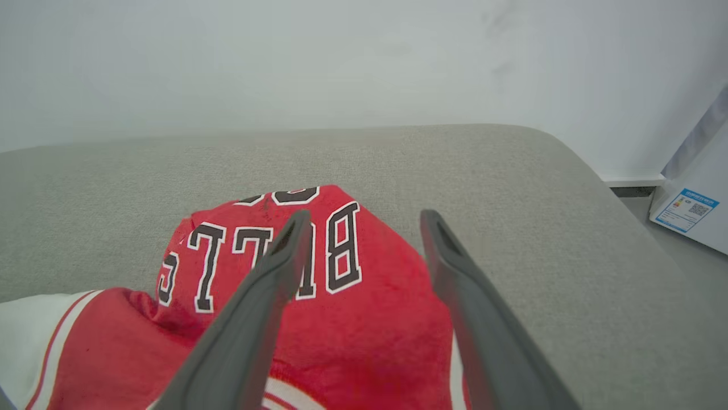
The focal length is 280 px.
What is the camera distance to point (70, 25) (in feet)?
1.645

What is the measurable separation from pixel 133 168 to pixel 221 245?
292 mm

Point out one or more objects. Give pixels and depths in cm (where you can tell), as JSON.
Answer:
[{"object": "red cloth", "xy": [352, 336], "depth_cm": 17.2}, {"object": "white labelled box", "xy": [689, 216]}]

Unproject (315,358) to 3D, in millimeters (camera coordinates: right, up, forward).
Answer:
(-30, -97, 172)

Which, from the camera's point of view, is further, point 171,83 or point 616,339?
point 171,83

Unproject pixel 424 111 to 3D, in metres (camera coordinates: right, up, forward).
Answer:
(0.137, 0.204, 0.621)

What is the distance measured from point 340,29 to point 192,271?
0.501 m

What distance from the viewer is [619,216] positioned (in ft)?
0.962

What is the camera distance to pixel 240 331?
0.204 feet

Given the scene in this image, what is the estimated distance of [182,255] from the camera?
0.194m

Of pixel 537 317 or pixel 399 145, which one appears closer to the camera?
pixel 537 317

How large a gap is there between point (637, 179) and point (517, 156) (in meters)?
0.647

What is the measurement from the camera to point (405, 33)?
51.9cm

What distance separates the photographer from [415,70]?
563 millimetres

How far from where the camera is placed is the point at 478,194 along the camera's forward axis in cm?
31.0

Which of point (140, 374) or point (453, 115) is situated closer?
point (140, 374)

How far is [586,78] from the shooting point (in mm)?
566

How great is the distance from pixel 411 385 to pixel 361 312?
52mm
